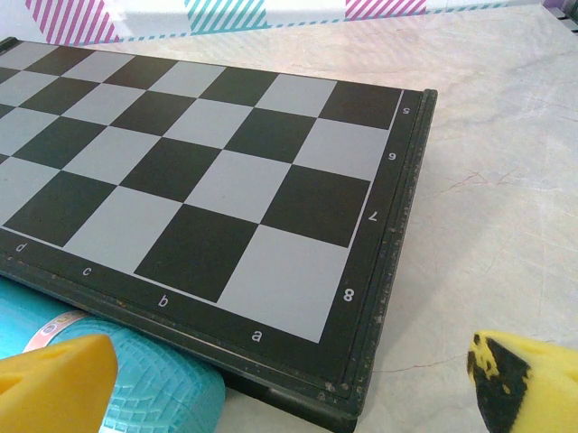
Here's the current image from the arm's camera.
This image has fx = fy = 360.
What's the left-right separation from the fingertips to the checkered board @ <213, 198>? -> Left: 1.4 inches
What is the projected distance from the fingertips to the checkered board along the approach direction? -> ~3.4 inches
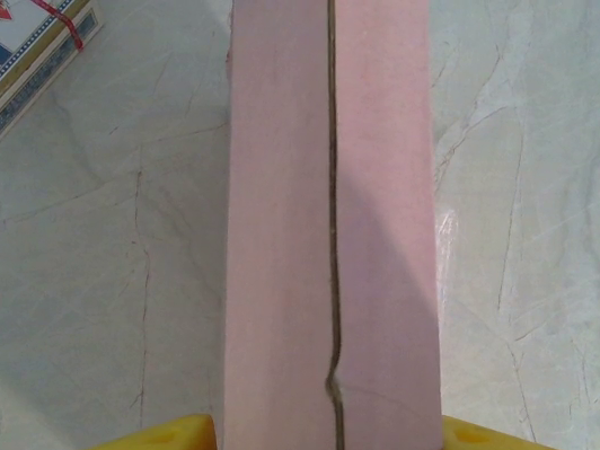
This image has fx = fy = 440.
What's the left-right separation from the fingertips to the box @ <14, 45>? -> Left: 4.7 inches
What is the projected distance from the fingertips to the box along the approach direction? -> ~5.1 inches
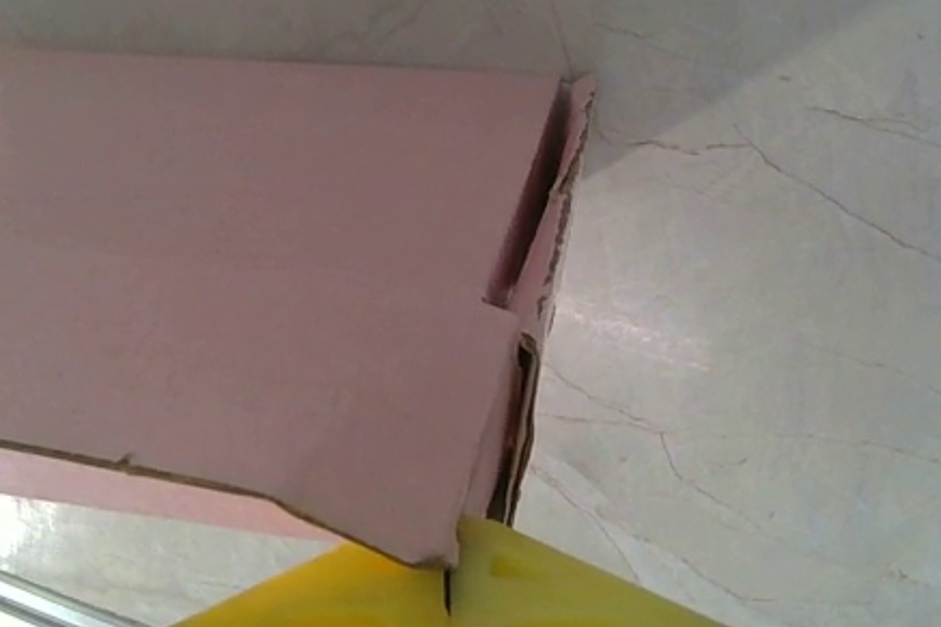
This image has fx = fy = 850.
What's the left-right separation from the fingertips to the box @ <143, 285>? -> Left: 1.5 inches
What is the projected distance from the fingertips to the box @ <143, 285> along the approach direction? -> ~1.1 inches
